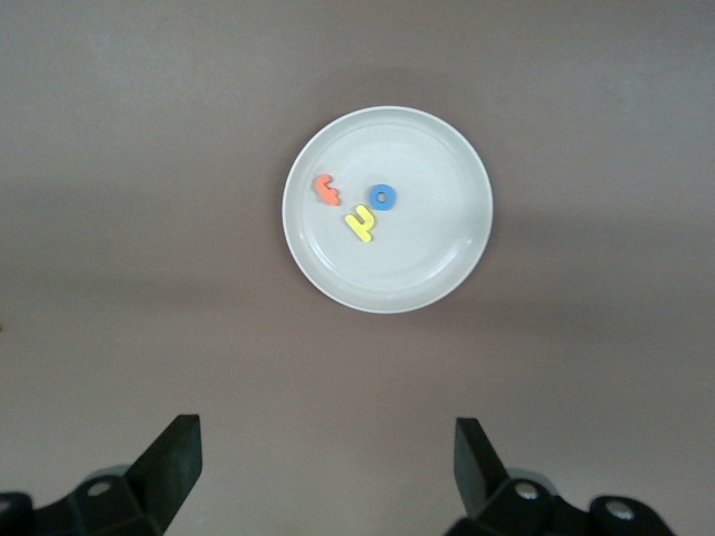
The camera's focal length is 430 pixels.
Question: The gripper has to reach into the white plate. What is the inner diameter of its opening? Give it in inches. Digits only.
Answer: 7

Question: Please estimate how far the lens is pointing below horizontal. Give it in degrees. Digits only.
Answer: 73

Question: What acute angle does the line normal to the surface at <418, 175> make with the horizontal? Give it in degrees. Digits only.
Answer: 88

